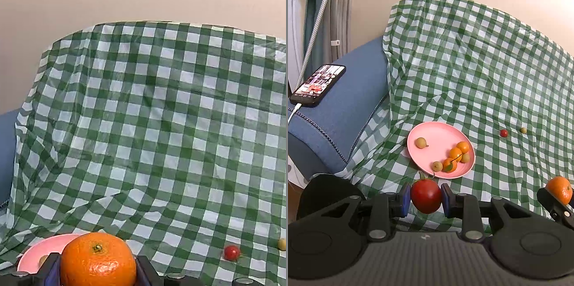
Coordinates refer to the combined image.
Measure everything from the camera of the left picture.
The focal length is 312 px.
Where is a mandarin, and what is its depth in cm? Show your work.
Position in the image: (97, 268)
Edge pixels: (60, 269), (136, 269)
Span in the image = 136 - 60 = 76 px
True span ~ 3.2 cm
Depth = focal length * true span / span in the image = 312 * 3.2 / 76 = 13.1 cm
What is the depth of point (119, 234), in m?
0.618
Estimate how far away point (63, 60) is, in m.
0.820
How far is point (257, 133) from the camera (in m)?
0.697
